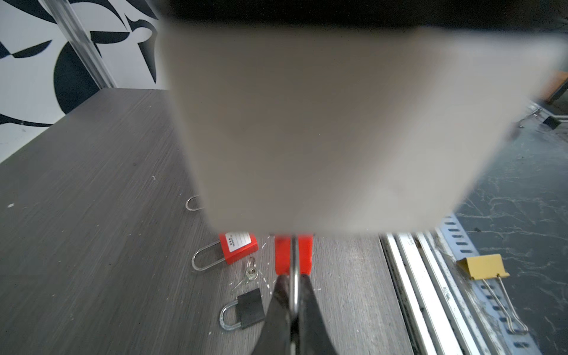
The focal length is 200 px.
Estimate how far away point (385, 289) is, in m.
0.260
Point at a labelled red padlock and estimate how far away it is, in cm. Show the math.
Pixel: (239, 244)
Endpoints: (192, 256), (257, 241)
Apparent size = √((257 - 192)² + (256 - 241)²) = 67 px
Real size ≈ 9.4 cm
Distance = focal length · real size / apparent size = 200 · 9.4 / 67 = 28.1 cm
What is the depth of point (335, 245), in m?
0.296
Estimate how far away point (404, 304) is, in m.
0.254
